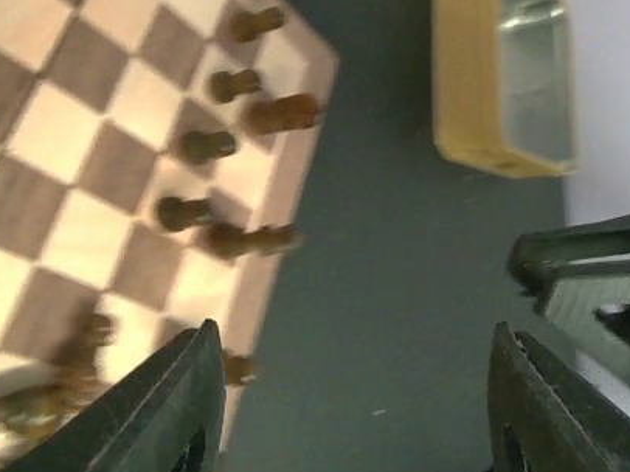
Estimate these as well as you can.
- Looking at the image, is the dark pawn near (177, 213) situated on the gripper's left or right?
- Left
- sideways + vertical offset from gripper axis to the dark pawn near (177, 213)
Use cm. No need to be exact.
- Left 8 centimeters and down 6 centimeters
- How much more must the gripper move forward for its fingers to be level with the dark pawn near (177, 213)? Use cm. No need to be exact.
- 14 centimeters
